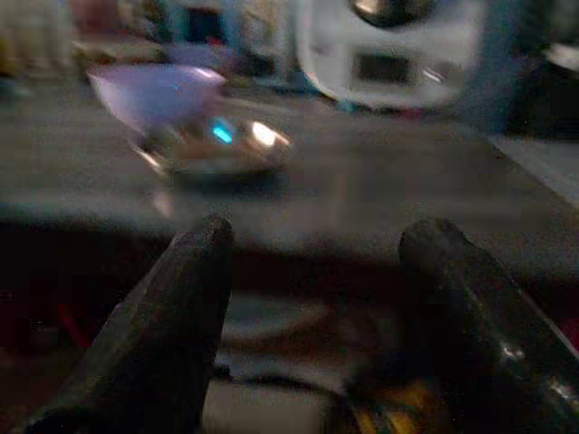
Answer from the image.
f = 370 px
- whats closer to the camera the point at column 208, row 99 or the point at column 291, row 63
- The point at column 208, row 99
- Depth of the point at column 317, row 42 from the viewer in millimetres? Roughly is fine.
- 571 mm
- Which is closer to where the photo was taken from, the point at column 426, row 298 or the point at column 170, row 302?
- The point at column 170, row 302
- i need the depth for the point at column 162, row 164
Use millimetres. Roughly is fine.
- 278 mm
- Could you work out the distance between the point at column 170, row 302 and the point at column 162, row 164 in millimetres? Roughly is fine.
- 235 mm
